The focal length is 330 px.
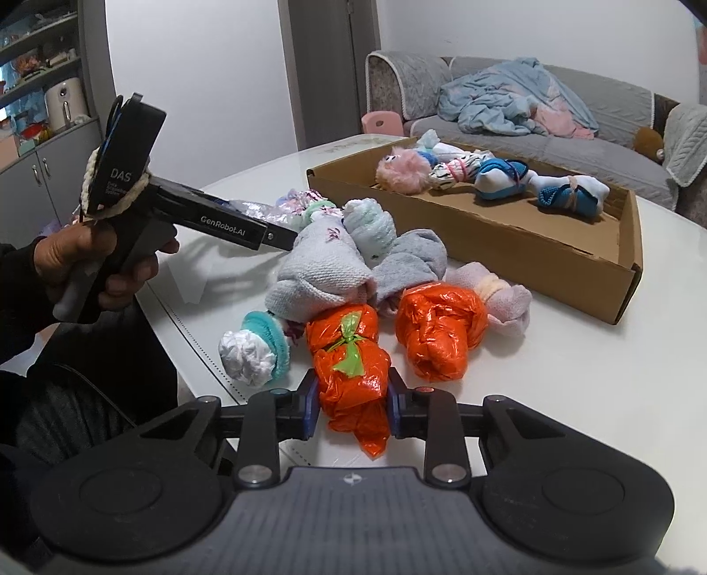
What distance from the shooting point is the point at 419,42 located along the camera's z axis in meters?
1.576

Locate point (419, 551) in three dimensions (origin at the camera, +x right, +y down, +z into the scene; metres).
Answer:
(0.010, 0.037, 0.037)

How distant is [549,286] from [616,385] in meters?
0.090

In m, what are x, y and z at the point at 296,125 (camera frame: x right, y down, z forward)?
(-0.284, -0.923, 1.521)

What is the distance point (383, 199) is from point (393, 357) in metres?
0.155

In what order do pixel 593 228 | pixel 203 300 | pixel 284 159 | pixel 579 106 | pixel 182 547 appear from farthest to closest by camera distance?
pixel 579 106, pixel 284 159, pixel 593 228, pixel 203 300, pixel 182 547

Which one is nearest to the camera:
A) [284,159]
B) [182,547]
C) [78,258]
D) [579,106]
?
[182,547]

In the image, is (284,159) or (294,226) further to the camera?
(284,159)

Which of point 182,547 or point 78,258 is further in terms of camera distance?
point 78,258

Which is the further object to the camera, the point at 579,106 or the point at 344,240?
the point at 579,106

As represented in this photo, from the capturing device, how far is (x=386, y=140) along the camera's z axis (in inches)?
25.95

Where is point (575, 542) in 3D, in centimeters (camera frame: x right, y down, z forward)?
(3.5, 3.7, 3.2)

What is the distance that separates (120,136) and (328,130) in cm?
236.2

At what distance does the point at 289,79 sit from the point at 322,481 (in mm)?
1771

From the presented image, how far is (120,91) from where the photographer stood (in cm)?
81.9

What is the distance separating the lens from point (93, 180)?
0.522 feet

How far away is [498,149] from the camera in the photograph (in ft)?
3.552

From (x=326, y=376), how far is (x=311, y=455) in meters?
0.047

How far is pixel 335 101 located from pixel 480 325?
237.3 cm

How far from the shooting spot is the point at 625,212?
26.6 centimetres

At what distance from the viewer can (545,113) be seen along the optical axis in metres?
1.075

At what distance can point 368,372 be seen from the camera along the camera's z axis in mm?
126

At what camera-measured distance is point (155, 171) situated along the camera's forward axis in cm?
109.6
